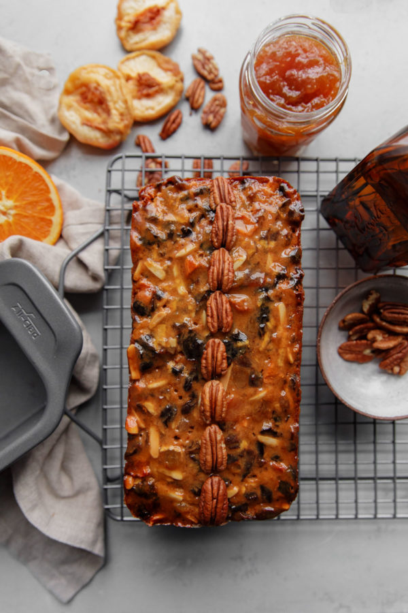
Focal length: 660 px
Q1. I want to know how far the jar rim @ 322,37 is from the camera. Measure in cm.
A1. 43.2 centimeters

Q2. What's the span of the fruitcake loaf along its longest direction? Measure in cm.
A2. 21.0 centimeters

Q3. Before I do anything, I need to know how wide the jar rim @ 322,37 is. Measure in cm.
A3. 6.8 centimeters

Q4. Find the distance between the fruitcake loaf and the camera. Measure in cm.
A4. 40.0 centimeters

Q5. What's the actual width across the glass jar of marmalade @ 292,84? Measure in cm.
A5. 6.8 centimeters

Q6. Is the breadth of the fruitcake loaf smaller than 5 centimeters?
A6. no

